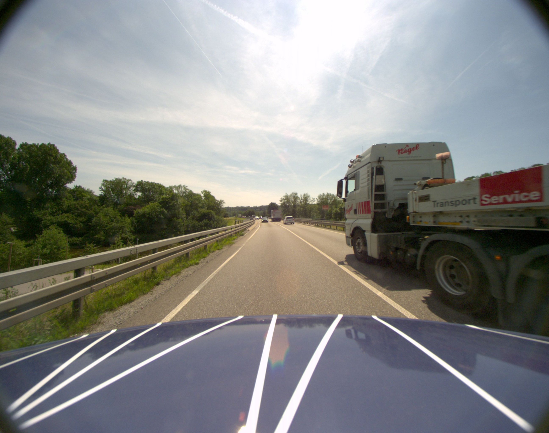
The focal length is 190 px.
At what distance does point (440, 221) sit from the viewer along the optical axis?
13.3ft

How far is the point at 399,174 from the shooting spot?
4.06 meters

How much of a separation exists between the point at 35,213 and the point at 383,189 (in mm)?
96323

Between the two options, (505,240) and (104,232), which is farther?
(104,232)

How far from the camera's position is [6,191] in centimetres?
6290

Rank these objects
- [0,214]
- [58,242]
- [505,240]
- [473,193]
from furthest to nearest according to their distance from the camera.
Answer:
[0,214] > [58,242] > [473,193] > [505,240]

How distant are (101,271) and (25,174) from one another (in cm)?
9629

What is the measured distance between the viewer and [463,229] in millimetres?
3752

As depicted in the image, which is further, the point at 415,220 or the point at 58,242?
the point at 58,242

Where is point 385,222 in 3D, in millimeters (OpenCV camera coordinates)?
(2636, 104, 4639)

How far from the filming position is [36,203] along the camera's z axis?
68261mm

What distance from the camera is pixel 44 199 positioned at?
227 ft

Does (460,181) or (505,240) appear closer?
(505,240)

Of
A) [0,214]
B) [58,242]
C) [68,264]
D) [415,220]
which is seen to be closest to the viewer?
[415,220]

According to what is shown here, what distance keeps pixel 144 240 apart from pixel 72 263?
160 feet

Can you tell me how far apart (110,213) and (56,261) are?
51.6 metres

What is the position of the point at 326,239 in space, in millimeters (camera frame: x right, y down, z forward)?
(3349, 1397, 12788)

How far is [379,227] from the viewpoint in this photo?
5.00 meters

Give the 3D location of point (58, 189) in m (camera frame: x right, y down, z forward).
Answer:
(-78.17, -10.62, 69.29)

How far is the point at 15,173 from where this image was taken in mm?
64962

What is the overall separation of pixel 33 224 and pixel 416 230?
99.6 m

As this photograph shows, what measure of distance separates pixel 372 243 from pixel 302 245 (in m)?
5.75

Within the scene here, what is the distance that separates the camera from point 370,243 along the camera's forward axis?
530 centimetres
